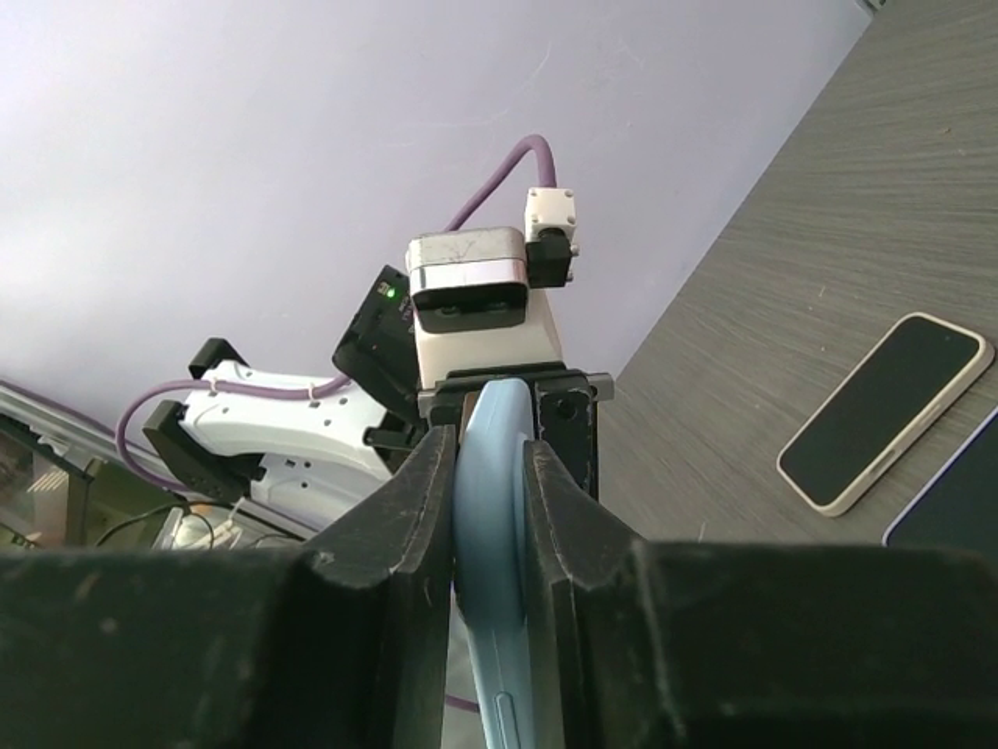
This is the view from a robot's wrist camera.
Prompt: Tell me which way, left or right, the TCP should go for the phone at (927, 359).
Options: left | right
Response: right

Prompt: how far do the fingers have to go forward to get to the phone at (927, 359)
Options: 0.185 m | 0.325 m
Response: 0.185 m

